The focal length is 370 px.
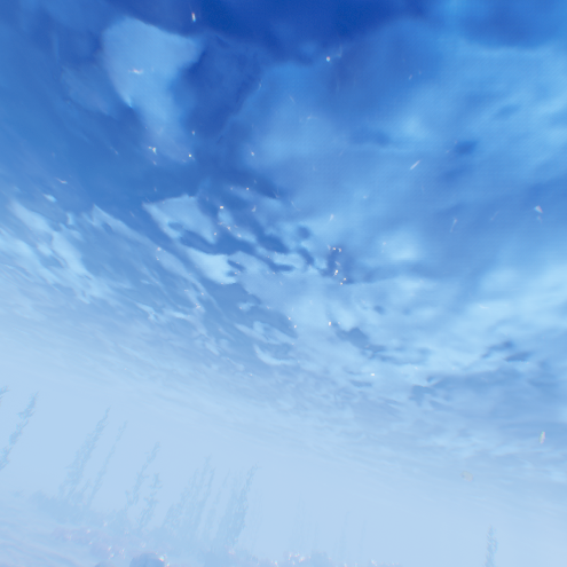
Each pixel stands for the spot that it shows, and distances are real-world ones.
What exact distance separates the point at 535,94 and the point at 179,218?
1014 cm

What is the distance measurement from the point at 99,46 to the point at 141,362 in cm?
2934

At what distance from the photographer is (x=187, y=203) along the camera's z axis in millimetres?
11711

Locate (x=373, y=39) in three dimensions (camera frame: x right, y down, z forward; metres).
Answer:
(1.59, -4.30, 6.35)

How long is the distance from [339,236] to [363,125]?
12.5 feet

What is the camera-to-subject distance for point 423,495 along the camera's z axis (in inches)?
2074

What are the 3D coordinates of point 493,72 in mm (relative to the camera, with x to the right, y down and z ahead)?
(3622, -3660, 6309)

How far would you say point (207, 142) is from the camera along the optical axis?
9.34m

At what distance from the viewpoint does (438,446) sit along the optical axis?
2818cm

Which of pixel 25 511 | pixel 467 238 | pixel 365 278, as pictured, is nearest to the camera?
pixel 467 238

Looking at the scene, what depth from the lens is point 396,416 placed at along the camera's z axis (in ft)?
81.3

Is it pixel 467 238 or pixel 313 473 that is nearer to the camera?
pixel 467 238

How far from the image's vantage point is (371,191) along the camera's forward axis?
926cm

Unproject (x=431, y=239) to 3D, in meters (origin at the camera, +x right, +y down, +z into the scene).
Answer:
(4.05, -1.22, 10.13)

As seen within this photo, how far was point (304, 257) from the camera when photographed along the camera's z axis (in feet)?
40.8

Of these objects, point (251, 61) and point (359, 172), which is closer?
point (251, 61)

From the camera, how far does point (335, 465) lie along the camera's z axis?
174ft

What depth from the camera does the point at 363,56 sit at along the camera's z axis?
6.63 m

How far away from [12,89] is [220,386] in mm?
26647

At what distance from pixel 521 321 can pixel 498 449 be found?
16.9 metres

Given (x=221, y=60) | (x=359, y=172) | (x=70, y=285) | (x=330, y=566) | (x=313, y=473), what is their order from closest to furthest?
(x=221, y=60)
(x=359, y=172)
(x=70, y=285)
(x=330, y=566)
(x=313, y=473)

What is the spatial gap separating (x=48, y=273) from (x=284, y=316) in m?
14.1

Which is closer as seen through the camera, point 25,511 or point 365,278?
point 365,278
